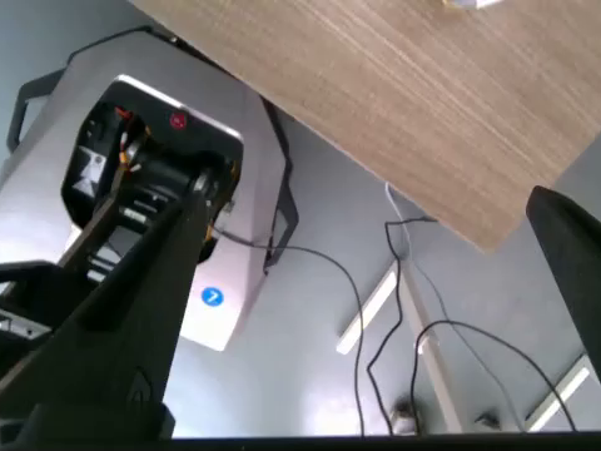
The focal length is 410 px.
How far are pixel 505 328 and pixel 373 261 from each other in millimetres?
457

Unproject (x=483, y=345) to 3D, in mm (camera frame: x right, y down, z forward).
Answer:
(563, 368, 1211)

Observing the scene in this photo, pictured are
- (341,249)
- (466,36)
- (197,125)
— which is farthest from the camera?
(341,249)

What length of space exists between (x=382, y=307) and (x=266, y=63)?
1009mm

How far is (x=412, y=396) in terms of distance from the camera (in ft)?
4.24

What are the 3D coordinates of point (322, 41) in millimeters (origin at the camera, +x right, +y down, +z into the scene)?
(15, -123, 271)

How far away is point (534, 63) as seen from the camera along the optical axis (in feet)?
0.87

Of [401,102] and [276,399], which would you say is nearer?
[401,102]

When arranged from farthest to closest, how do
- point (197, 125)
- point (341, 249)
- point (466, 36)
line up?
point (341, 249)
point (197, 125)
point (466, 36)

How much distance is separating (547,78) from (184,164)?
2.309 ft

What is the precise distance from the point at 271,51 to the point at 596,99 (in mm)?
231

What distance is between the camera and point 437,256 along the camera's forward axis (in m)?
1.10

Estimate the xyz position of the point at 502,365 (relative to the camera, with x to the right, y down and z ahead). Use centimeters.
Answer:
(63.9, 44.3, 124.0)

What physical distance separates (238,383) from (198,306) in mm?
496

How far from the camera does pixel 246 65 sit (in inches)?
11.03

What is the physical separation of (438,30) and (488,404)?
1.36 meters

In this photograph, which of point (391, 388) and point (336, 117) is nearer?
point (336, 117)

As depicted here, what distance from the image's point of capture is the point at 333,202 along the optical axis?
1081mm

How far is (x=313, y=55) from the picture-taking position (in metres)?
0.27

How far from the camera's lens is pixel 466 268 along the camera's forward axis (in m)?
1.11

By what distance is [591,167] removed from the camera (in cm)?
99.6

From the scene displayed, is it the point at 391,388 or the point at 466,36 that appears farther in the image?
the point at 391,388

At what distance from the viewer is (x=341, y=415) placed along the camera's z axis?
4.394ft
